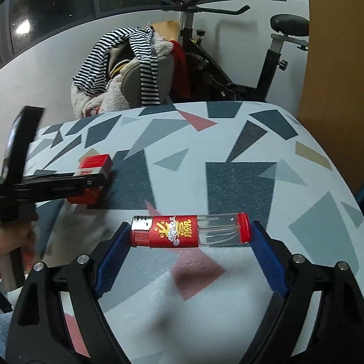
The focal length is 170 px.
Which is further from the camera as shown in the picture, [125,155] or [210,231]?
[125,155]

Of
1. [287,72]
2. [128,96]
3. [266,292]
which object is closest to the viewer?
[266,292]

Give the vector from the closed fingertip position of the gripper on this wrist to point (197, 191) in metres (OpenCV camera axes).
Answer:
(0.013, -0.022, 0.111)

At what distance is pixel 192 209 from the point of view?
0.724 feet

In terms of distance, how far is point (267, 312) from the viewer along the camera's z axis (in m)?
0.120

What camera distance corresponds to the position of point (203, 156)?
288 mm

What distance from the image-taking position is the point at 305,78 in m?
0.303

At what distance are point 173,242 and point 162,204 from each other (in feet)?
0.449

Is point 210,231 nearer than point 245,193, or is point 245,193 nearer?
point 210,231

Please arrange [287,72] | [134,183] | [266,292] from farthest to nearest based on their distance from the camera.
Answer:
[287,72] > [134,183] > [266,292]

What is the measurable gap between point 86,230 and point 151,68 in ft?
2.159

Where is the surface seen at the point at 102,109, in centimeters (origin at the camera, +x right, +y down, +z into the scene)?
(-36.1, -31.9, 66.4)

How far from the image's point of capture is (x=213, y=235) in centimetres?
10.1

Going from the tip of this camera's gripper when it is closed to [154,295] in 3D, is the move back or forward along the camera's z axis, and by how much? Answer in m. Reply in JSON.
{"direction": "forward", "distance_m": 0.023}

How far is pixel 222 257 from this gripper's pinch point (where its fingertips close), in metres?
0.073

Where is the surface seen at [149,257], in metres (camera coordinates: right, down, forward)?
(-0.038, 0.087, 0.183)

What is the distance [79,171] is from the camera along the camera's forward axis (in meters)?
0.233

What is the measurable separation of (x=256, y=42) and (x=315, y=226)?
3.685 ft

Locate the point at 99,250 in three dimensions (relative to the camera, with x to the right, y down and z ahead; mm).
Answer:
(-42, 34, 74)

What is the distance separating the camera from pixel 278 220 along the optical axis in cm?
18.9

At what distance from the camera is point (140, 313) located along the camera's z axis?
139 mm

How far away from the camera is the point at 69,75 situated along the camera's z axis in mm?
791

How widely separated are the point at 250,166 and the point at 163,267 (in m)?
0.196

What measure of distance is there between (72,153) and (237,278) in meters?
0.435

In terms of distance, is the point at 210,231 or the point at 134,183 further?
the point at 134,183

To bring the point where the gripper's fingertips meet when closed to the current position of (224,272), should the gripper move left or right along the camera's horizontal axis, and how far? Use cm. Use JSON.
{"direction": "right", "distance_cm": 3.5}

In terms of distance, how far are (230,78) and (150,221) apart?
50.94 inches
